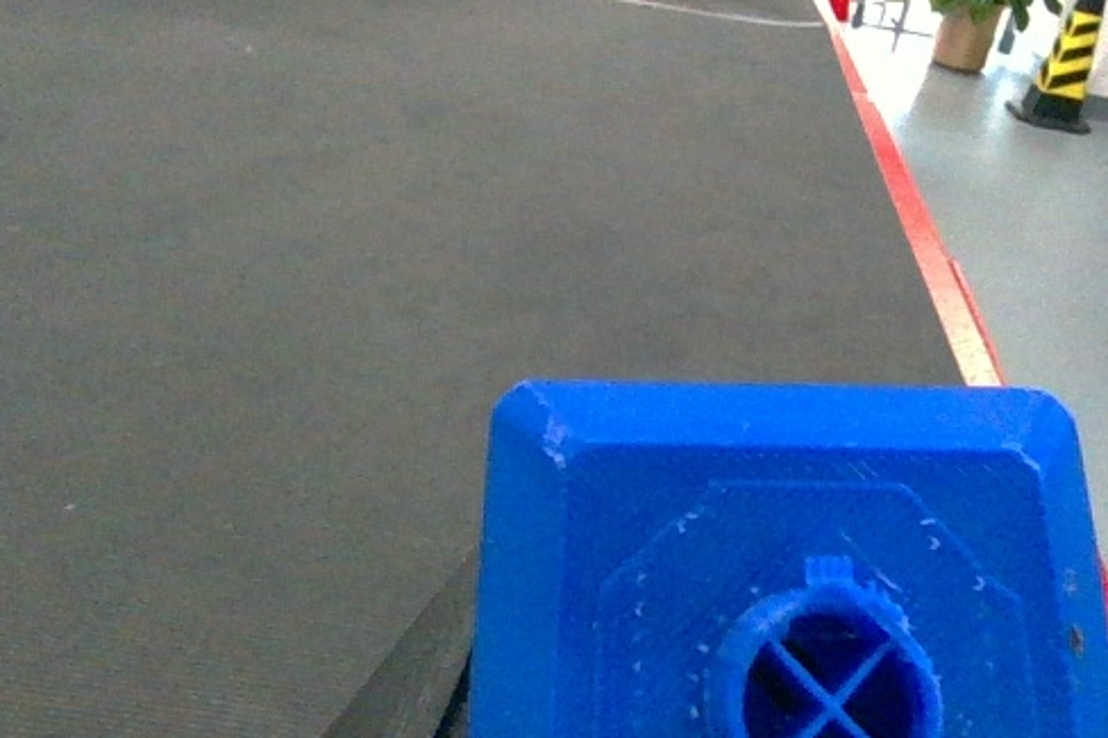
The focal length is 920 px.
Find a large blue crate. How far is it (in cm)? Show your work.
Pixel: (788, 618)
Endpoints: (477, 614), (1104, 614)
Span in the image = 1104 - 477 = 627 px
Actual span: about 4.5 cm
Depth = focal length * actual span / span in the image = 920 * 4.5 / 627 = 6.6 cm
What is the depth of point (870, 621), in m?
0.063
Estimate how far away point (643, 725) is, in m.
0.061
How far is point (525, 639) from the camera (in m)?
0.063
